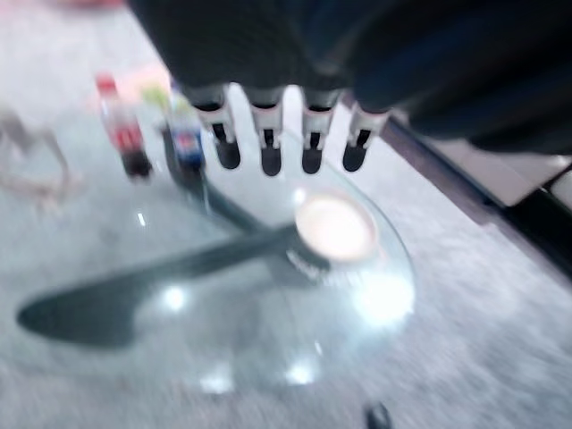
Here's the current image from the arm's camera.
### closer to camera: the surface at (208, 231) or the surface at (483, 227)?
the surface at (208, 231)

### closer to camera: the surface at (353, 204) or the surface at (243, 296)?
the surface at (243, 296)

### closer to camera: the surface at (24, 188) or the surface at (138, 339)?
the surface at (138, 339)

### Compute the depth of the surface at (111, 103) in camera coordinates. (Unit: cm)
48.2 cm

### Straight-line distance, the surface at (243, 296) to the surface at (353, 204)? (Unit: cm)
33.2 cm

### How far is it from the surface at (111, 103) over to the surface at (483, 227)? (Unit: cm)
145.2 cm

